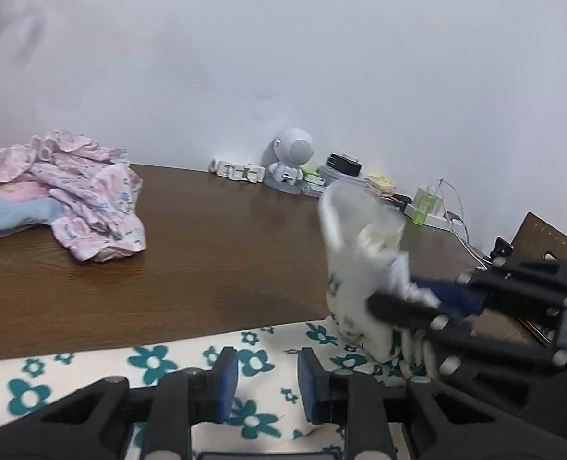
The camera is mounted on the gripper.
In the depth comparison of the brown table near (174, 270) and point (456, 410), the closer one is point (456, 410).
The distance of the brown table near (174, 270) from point (36, 149) is about 26.0 centimetres.
The scene depth at point (495, 56) is 97.8 centimetres.
Seen from the camera, point (80, 187) lies at a depth of 34.4 centimetres.
With point (456, 308) set to zero depth, point (36, 149) sits at 20.0 centimetres.
The camera sees point (387, 192) at a depth of 91.5 centimetres.
The real-world distance between point (456, 410) and point (387, 192) is approximately 88.5 centimetres.
